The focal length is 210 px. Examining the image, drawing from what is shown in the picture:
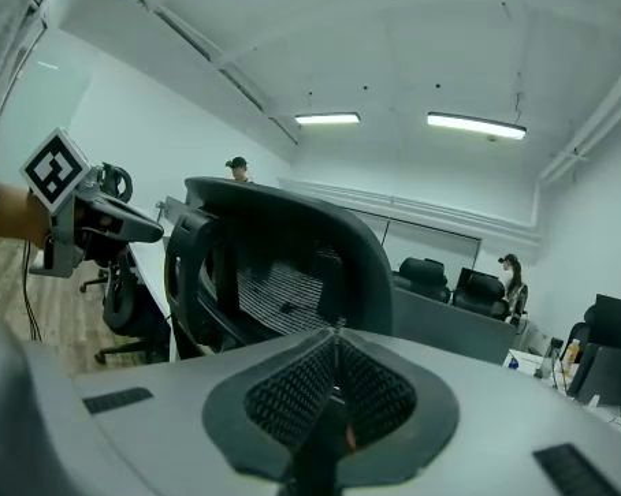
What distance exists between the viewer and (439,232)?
349.5 cm

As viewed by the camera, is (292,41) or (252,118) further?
(252,118)

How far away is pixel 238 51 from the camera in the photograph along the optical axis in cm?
228.4

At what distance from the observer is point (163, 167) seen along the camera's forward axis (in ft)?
9.605

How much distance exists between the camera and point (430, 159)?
10.378ft

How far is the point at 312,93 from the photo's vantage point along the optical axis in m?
3.151

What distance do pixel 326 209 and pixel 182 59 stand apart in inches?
174.72

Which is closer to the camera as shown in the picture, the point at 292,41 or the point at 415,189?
the point at 292,41

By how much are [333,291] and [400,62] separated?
3101 millimetres

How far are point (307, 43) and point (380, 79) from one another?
3.861 feet

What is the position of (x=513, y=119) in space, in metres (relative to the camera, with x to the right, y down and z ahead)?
(2.832, -1.765, 1.748)

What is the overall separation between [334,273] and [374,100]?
12.199 feet

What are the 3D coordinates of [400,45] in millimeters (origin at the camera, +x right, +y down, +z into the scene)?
(994, -2366, 1612)

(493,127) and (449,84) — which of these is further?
(449,84)

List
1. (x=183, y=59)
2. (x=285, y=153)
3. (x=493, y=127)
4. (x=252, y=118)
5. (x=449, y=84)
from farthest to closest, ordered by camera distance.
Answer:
(x=285, y=153)
(x=252, y=118)
(x=183, y=59)
(x=449, y=84)
(x=493, y=127)

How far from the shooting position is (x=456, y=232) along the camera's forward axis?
10.843ft

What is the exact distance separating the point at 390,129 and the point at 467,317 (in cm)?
387.1

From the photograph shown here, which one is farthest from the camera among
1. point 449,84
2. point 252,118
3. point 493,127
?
point 252,118

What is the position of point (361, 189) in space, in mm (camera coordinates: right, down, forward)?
(1021, -1178, 3936)

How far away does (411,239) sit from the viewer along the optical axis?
149.07 inches

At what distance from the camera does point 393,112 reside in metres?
2.903

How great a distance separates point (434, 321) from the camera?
0.733 m

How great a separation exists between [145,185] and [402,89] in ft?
13.882
